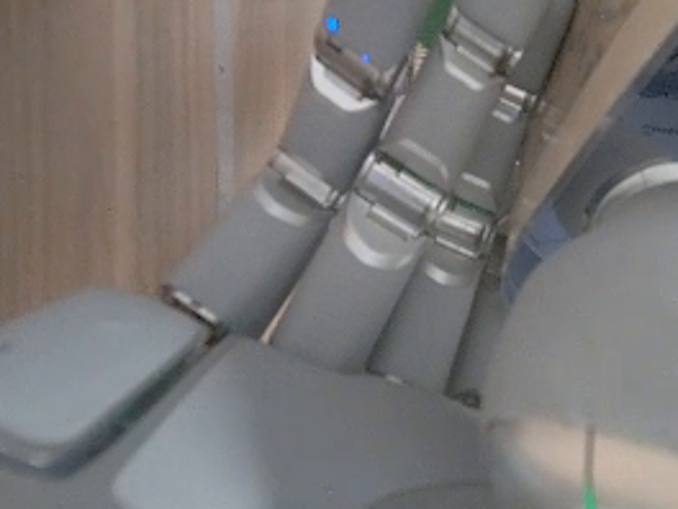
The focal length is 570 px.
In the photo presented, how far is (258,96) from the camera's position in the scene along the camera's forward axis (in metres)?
0.359

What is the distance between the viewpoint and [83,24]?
0.218 meters

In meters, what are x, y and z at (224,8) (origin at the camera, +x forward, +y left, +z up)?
(0.320, 0.056, 0.120)

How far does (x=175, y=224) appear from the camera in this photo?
0.273 m

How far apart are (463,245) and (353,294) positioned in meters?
0.023

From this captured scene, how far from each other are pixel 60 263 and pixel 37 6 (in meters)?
0.073

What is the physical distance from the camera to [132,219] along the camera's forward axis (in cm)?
24.3

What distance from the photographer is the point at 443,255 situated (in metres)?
0.103

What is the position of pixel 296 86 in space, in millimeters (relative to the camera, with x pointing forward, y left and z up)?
(427, 26, 113)

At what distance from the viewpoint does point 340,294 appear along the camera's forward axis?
9.6 cm

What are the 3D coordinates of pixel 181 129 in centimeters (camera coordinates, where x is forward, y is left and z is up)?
(27.8, 6.7, 5.2)

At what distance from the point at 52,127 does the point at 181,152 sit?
0.076m

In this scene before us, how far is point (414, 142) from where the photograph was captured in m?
0.094

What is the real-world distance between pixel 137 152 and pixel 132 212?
0.86 inches

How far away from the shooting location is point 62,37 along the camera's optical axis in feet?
0.682

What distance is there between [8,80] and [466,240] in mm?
149

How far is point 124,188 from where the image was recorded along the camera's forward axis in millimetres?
239
